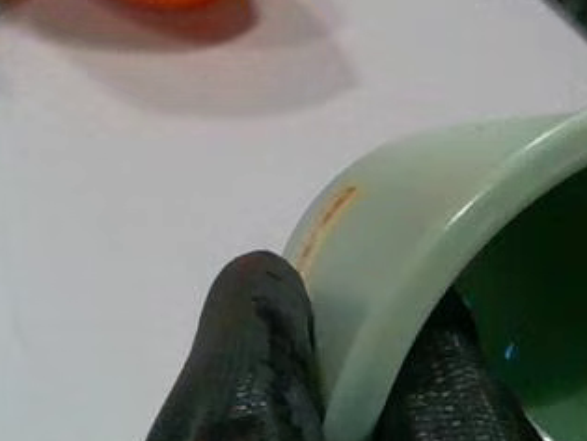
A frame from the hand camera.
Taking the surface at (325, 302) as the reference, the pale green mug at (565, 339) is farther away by 59 mm.
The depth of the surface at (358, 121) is 362 mm.
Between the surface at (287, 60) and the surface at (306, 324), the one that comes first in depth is the surface at (306, 324).
